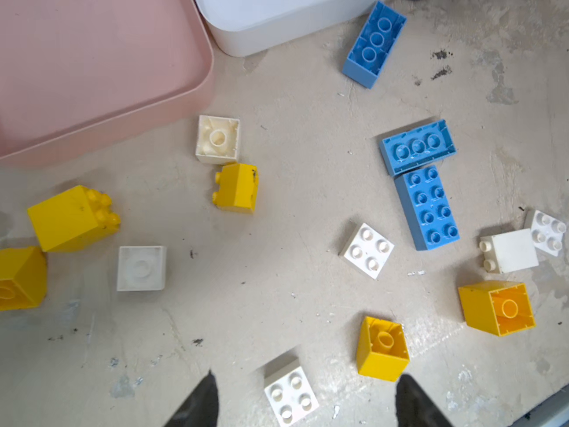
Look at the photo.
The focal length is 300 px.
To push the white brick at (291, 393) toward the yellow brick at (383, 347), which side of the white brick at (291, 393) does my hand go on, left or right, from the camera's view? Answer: left
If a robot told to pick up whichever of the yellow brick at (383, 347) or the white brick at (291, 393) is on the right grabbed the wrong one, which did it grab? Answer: the white brick
